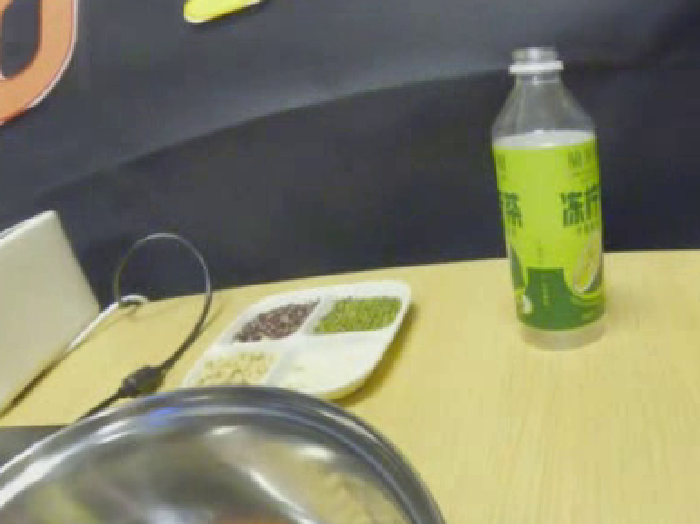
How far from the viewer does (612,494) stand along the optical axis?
8.54 inches

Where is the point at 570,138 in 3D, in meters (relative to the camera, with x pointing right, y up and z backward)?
(0.116, 0.084, -0.306)

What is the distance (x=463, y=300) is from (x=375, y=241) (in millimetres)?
241

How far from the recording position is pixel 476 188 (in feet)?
2.039

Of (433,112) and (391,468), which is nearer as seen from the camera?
(391,468)

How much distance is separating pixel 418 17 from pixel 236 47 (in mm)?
216

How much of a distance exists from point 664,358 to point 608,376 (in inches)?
1.59

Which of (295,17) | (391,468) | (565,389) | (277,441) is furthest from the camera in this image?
(295,17)

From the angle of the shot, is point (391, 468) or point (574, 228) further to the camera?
point (574, 228)

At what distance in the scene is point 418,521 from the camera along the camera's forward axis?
5.76 inches

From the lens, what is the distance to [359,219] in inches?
26.63

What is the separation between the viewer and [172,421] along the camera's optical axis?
242mm

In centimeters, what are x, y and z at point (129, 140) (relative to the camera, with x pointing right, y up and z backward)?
(-30.1, 19.8, -72.8)

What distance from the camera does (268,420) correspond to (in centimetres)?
21.9

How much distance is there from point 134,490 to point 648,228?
562 mm

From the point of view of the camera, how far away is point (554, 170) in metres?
0.310

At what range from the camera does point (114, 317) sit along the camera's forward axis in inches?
26.72

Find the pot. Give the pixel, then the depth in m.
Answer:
(147, 492), 0.241 m
